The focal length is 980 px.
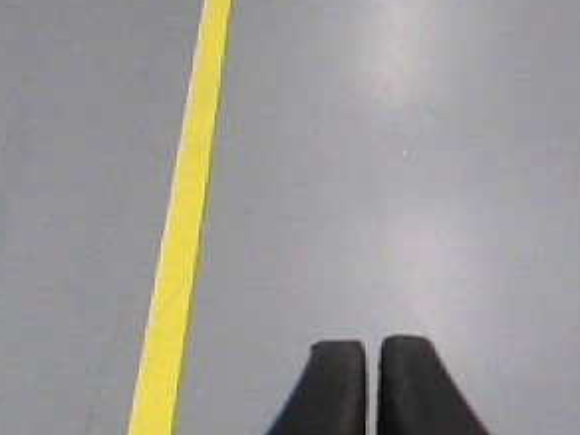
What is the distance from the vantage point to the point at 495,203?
1639 mm

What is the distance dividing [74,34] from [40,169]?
0.394 metres

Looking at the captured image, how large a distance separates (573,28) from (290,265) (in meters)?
0.948

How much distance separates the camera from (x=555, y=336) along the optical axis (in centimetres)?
144.0

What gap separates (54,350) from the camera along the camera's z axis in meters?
1.373

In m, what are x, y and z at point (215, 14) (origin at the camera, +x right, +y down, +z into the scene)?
(-0.151, -0.414, 1.996)

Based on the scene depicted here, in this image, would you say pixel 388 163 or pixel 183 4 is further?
pixel 183 4

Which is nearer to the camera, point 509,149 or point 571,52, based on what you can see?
point 509,149

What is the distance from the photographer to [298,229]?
61.74 inches

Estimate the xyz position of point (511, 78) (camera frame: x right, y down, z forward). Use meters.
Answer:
(0.439, -0.276, 1.907)

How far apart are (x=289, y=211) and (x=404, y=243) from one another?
0.194 meters

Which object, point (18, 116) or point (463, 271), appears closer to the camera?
point (463, 271)

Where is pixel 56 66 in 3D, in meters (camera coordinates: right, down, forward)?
(-0.426, -0.278, 1.829)

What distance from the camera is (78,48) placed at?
1.875 metres

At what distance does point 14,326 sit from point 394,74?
871 mm

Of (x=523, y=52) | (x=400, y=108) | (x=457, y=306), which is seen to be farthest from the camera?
(x=523, y=52)

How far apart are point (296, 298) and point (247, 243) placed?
135 mm

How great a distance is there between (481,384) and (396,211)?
35.5cm

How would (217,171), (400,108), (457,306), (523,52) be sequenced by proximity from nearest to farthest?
(457,306)
(217,171)
(400,108)
(523,52)

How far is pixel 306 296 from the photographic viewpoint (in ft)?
4.816

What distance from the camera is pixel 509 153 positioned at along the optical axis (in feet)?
5.711

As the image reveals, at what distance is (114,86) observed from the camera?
1803mm

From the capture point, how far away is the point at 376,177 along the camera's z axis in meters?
1.669
